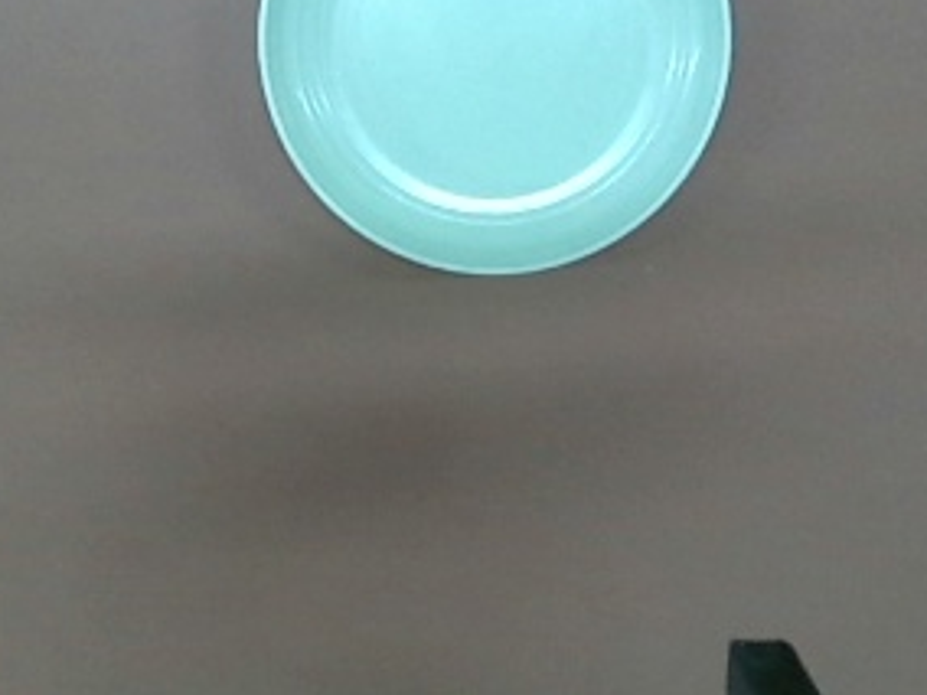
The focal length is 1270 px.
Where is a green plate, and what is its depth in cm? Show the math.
Pixel: (497, 21)
Opposite edges: (262, 37), (729, 37)
Apparent size = 729 − 262 = 467 px
Physical size ≈ 19.5 cm
Depth = focal length × physical size / apparent size = 1270 × 19.5 / 467 = 53.0 cm
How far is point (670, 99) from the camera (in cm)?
54.1
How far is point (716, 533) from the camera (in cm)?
58.8
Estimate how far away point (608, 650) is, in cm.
59.7
